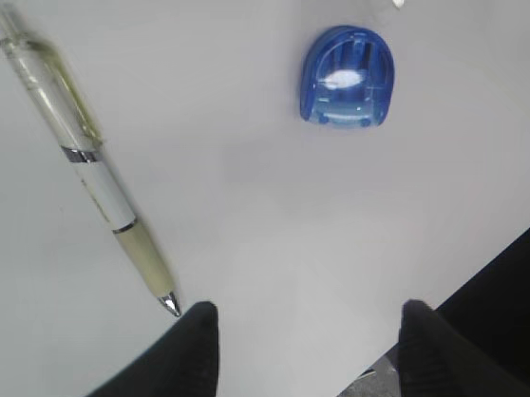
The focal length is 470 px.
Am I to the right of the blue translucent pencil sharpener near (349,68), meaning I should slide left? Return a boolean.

False

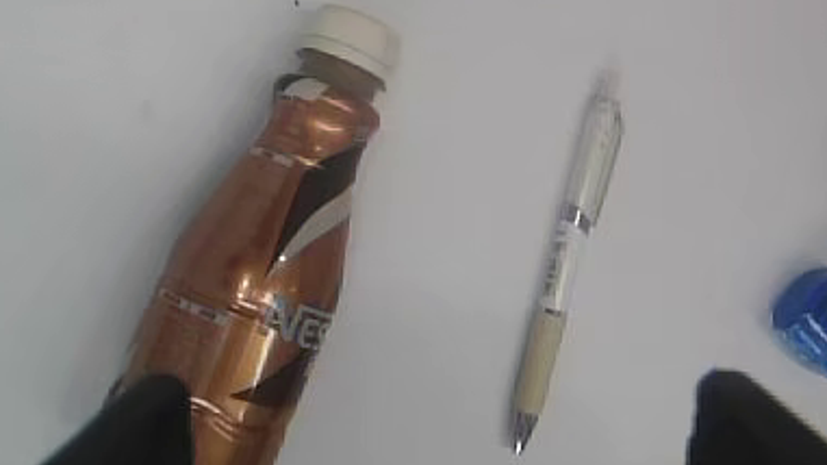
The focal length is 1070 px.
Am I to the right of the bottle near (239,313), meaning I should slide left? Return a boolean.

True

